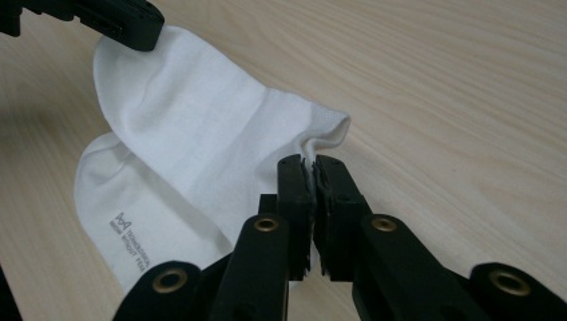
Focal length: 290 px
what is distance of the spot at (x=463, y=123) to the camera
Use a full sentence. Measured from the camera, the spot at (x=463, y=123) is 19 centimetres away.
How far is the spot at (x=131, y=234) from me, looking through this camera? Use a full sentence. From the viewpoint of this photo, the spot at (x=131, y=234) is 18 centimetres away.
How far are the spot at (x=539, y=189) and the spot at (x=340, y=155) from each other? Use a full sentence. The 3D distance between the spot at (x=539, y=189) and the spot at (x=340, y=155) comes to 11 centimetres.
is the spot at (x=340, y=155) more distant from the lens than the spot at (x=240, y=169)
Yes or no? Yes
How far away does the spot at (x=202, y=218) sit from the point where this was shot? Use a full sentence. Along the camera's viewing axis, the spot at (x=202, y=218) is 18 centimetres out.
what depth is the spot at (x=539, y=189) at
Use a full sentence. The distance from the camera to the spot at (x=539, y=189) is 16 centimetres.
